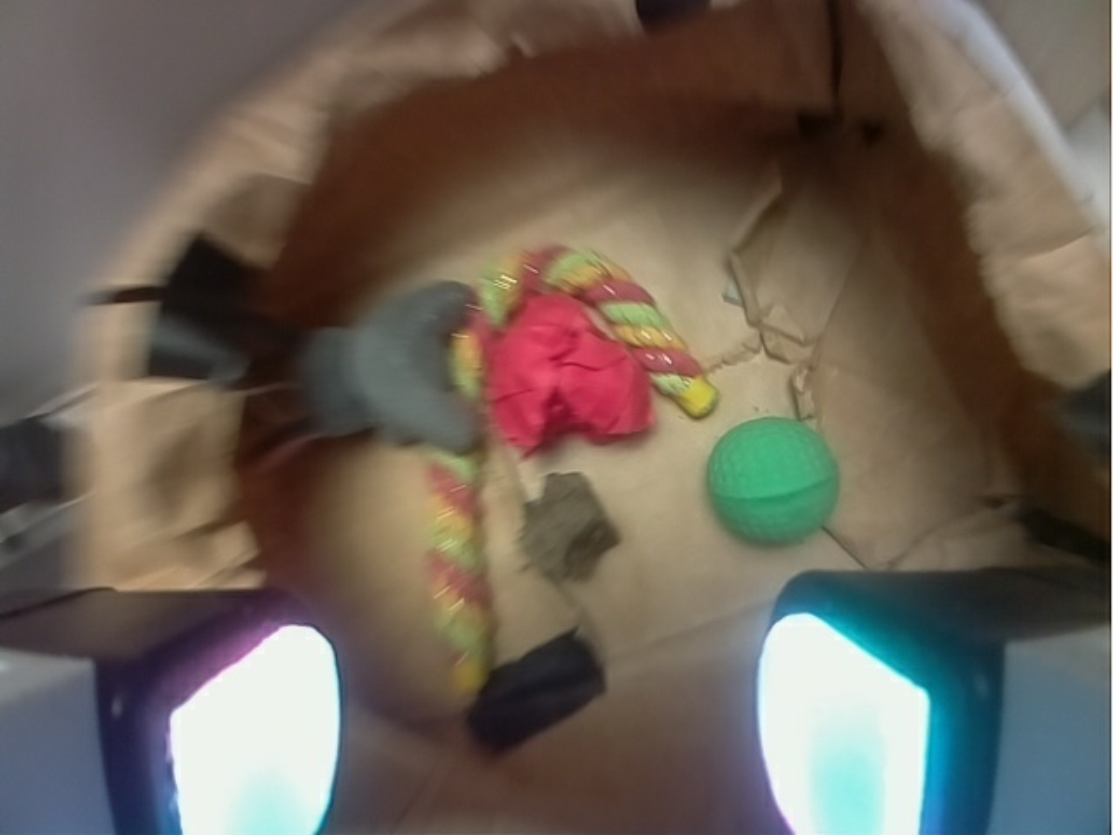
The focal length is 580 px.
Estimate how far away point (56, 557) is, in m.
0.256
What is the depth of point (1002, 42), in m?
0.190
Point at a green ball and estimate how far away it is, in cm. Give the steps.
Location: (771, 468)
Opposite edges: (708, 480), (839, 480)
Apparent span = 839 - 708 = 131 px
Real span: about 3.8 cm
Depth = focal length * real span / apparent span = 580 * 3.8 / 131 = 16.8 cm
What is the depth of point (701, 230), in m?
0.204
